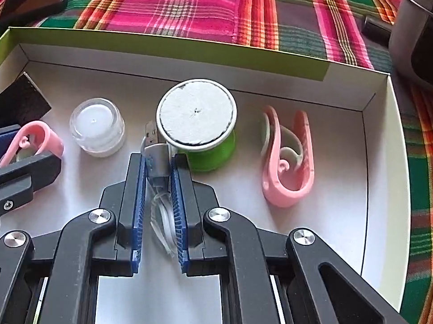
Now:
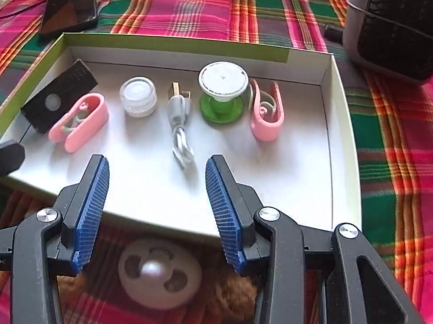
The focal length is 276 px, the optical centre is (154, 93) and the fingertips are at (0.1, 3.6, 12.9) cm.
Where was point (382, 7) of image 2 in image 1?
out of view
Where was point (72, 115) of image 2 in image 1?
[12, 154]
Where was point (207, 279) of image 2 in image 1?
out of view
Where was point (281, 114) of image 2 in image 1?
[310, 173]
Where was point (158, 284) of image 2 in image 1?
out of view
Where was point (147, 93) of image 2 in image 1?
[108, 125]
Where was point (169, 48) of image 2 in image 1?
[149, 51]
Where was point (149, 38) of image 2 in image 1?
[119, 33]
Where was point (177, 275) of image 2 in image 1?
out of view
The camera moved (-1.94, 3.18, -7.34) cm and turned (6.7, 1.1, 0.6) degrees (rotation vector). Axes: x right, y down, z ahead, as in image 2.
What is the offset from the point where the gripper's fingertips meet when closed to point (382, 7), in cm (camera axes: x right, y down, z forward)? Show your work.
Match in image 1: out of view, so can't triangulate
Depth by eye ≈ 16.4 cm
Right of the camera ≈ 19.1 cm
Down from the camera ≈ -7.2 cm
From the fingertips = (right, down, depth) - fingertips = (19.1, -7.2, 16.4) - (0.1, 3.6, 12.9) = (19.0, -10.8, 3.5) cm
Between the fingers? no
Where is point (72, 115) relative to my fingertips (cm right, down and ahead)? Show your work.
Match in image 1: (12, 154)
Lens distortion: too large to triangulate
Depth by eye ≈ 20.0 cm
Right of the camera ≈ -6.1 cm
Down from the camera ≈ 1.7 cm
From the fingertips = (right, down, depth) - fingertips = (-6.1, 1.7, 20.0) - (0.1, 3.6, 12.9) = (-6.2, -1.9, 7.1) cm
Between the fingers? no
